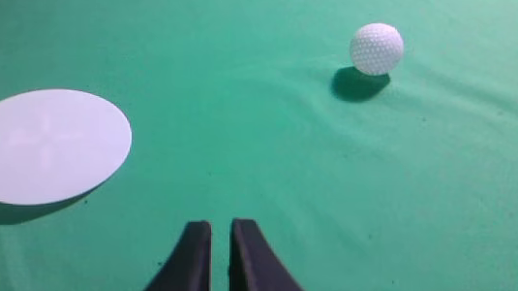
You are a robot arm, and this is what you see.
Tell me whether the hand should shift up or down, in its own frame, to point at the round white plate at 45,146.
down
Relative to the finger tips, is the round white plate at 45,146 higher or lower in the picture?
higher
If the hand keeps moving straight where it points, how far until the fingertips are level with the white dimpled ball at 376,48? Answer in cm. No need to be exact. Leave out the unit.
25
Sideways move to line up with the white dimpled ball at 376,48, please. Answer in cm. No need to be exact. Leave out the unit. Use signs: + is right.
12
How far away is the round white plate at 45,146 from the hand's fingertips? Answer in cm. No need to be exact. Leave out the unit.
25
